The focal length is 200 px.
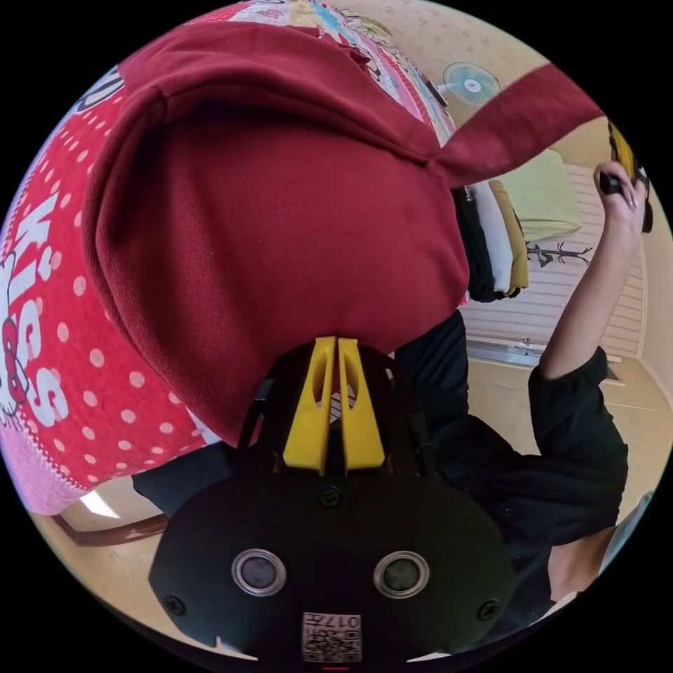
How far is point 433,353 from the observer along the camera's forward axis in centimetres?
53.5

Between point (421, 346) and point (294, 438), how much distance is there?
0.549 m

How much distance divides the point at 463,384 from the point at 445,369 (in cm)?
8.5

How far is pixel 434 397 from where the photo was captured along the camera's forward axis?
0.498m

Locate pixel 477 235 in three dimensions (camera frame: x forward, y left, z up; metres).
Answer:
(0.375, -0.343, 0.266)

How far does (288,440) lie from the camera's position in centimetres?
6.8

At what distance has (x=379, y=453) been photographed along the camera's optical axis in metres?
0.064

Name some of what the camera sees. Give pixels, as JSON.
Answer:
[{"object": "red long sleeve", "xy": [280, 210]}]

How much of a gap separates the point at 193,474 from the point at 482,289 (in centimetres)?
65.6

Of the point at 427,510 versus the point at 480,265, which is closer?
the point at 427,510

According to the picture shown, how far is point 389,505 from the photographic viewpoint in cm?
4.3

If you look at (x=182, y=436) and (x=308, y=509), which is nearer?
(x=308, y=509)

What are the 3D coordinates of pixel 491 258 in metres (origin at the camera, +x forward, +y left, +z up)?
(0.394, -0.393, 0.218)

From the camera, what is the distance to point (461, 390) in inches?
20.10

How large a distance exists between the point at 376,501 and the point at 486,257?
571 mm

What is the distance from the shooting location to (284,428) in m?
0.072

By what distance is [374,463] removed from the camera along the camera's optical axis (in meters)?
0.061

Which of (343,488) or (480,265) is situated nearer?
(343,488)
